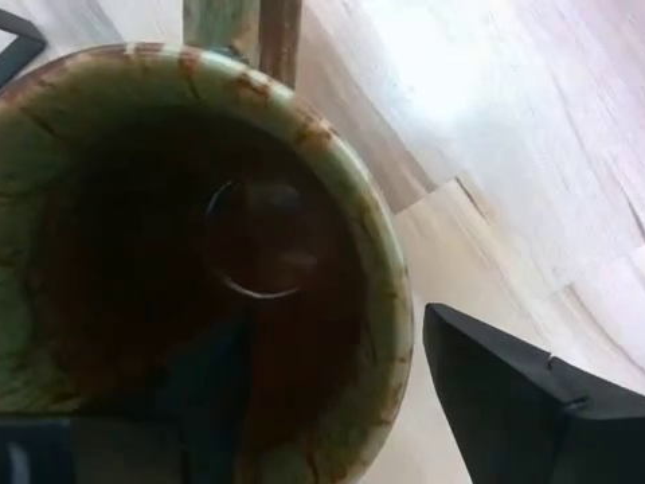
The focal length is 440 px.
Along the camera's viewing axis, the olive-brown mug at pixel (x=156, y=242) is 16 centimeters out.
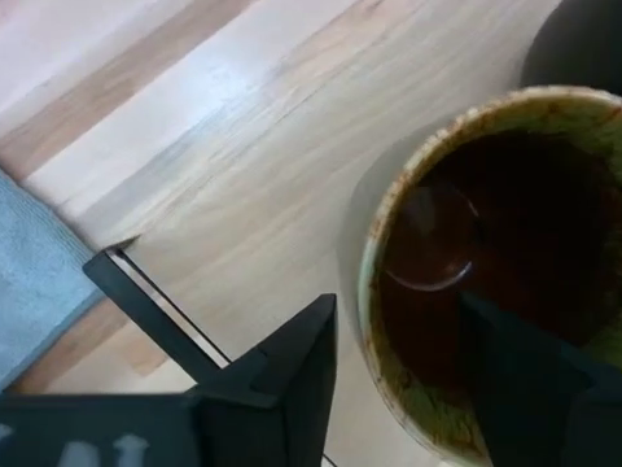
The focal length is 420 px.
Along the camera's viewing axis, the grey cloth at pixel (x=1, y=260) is 33 centimeters out.
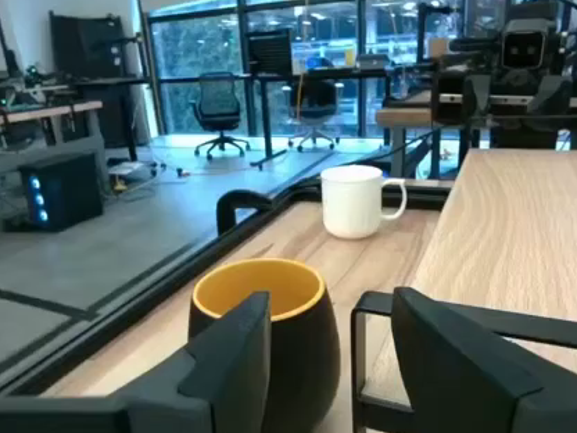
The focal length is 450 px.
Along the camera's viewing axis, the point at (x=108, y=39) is 455 centimeters out.
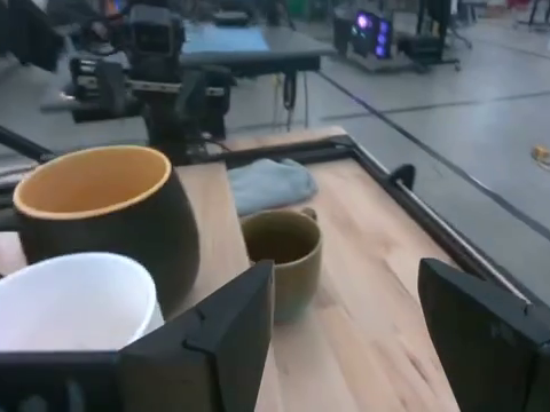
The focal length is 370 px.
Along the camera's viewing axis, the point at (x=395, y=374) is 39 centimeters out.
